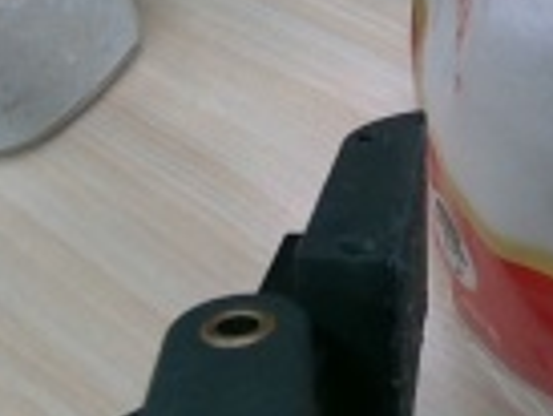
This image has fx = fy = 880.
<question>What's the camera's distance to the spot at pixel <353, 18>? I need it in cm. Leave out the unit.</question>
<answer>29.1</answer>
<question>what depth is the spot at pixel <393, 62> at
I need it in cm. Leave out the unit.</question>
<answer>27.3</answer>
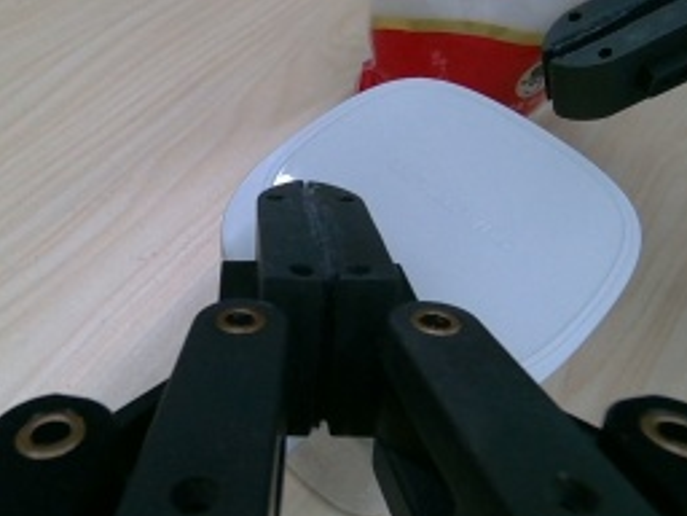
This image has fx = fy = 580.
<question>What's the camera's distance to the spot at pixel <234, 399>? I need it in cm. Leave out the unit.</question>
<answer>6.1</answer>
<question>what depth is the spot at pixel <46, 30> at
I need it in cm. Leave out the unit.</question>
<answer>31.4</answer>
